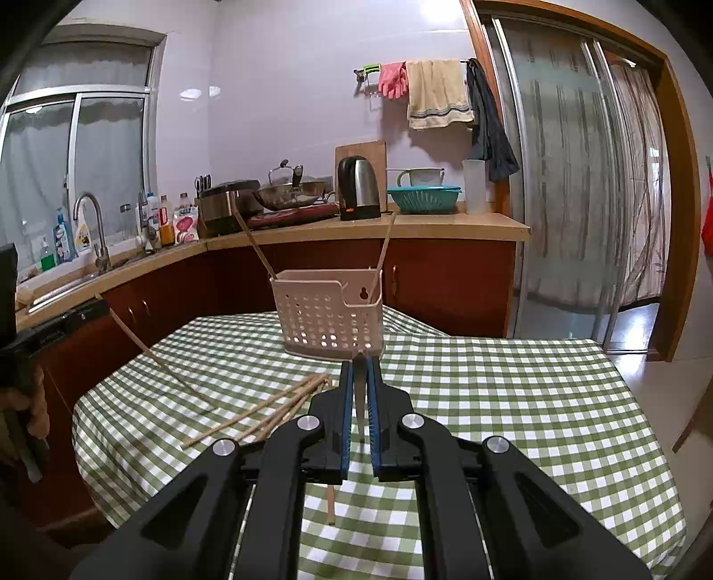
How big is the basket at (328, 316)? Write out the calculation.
Actual span ≈ 15.7 cm
Edge pixels: (326, 270), (327, 359)
Span in the image = √((327 − 326)² + (359 − 270)²) = 89 px
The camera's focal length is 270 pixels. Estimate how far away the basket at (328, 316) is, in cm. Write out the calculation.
Distance from the camera = focal length × actual span / span in the image = 270 × 15.7 / 89 = 47.6 cm
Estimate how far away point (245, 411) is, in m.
0.354
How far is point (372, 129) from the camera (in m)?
1.140
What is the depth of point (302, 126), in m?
1.238
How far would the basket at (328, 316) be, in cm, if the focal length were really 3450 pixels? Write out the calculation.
Distance from the camera = focal length × actual span / span in the image = 3450 × 15.7 / 89 = 608.6 cm
